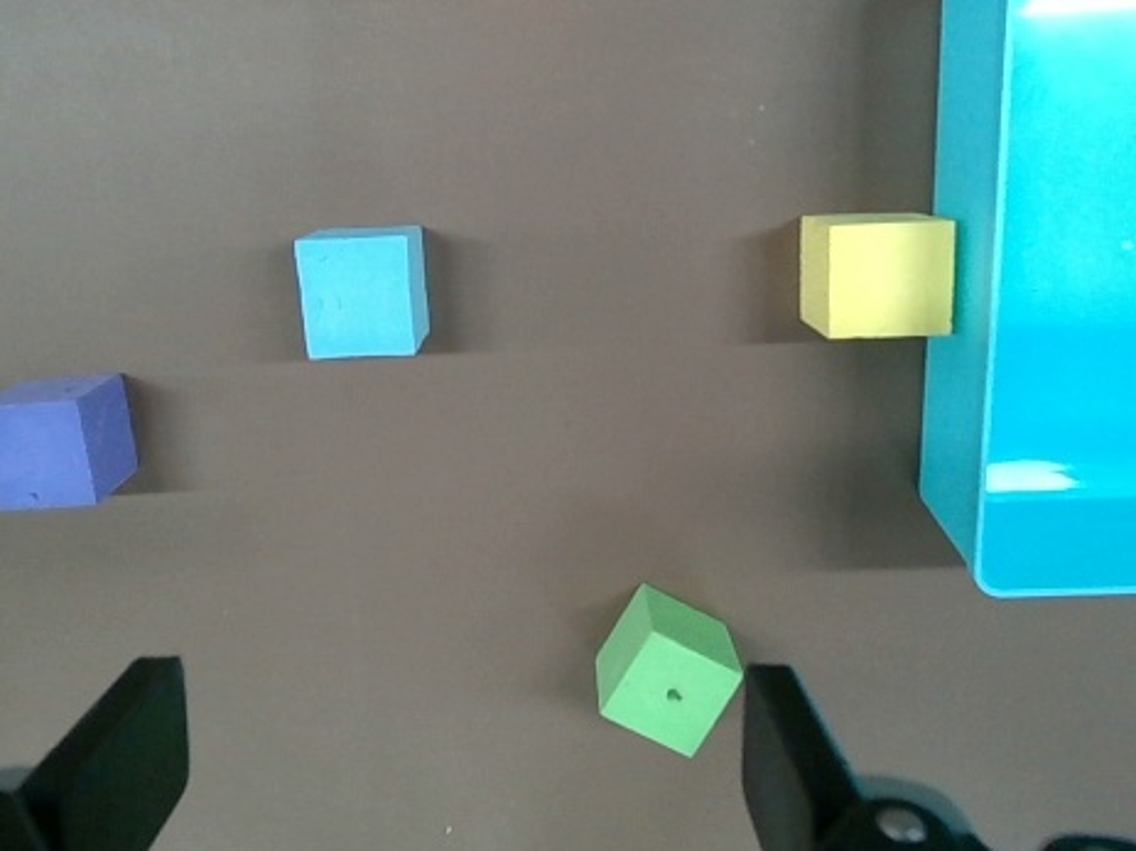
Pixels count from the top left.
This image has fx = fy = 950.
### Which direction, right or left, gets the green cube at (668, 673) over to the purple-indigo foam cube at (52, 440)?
left

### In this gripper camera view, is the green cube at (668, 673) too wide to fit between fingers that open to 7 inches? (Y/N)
N

